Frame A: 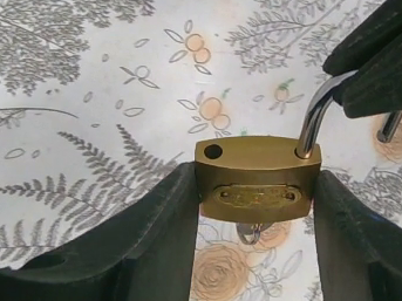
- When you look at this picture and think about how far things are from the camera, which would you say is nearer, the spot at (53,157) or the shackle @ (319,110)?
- the shackle @ (319,110)
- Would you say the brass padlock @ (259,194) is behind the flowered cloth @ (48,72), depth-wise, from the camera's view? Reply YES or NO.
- NO
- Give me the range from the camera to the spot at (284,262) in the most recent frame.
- about 28.6 cm
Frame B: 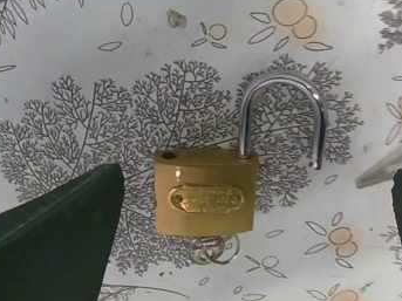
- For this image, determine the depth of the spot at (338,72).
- about 15.4 cm
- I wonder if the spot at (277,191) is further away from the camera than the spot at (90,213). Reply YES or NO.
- YES
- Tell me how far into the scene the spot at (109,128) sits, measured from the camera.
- about 16.9 cm
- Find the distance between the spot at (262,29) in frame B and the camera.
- about 14.9 cm
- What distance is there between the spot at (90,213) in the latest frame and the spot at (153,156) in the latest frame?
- about 4.7 cm
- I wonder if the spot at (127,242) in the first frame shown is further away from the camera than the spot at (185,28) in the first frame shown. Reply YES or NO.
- NO
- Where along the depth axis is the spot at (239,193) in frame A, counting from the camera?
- about 14.0 cm
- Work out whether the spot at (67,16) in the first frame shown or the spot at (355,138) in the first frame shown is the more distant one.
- the spot at (355,138) in the first frame shown
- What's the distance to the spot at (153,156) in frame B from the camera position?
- about 17.3 cm
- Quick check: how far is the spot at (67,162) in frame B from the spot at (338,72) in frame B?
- about 10.3 cm
